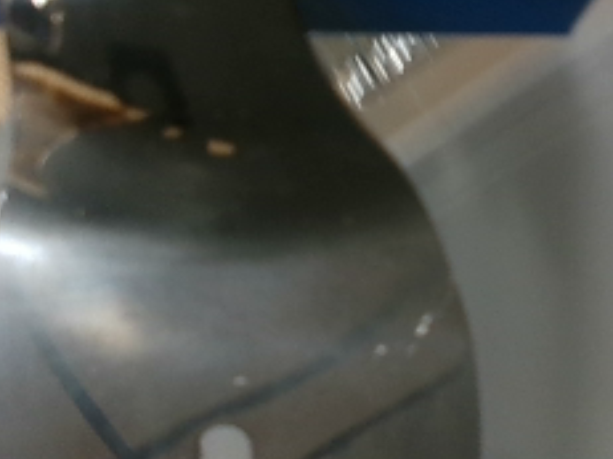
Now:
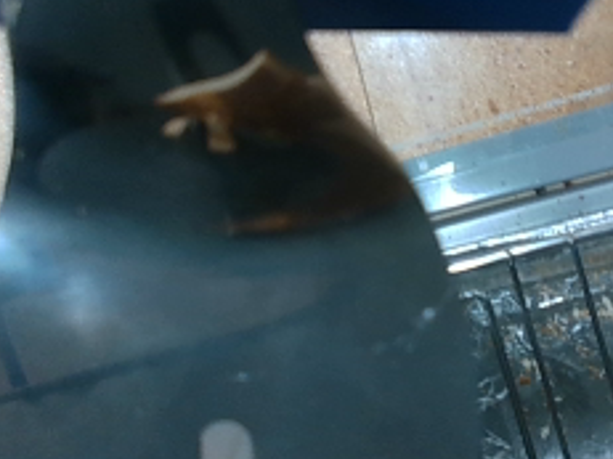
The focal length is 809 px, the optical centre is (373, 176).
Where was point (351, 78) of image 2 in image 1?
out of view
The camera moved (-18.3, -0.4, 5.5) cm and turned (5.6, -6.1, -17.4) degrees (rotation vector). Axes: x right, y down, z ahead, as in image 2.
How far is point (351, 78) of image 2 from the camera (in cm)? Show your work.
In image 1: out of view, so can't triangulate
Depth by eye ≈ 37.0 cm
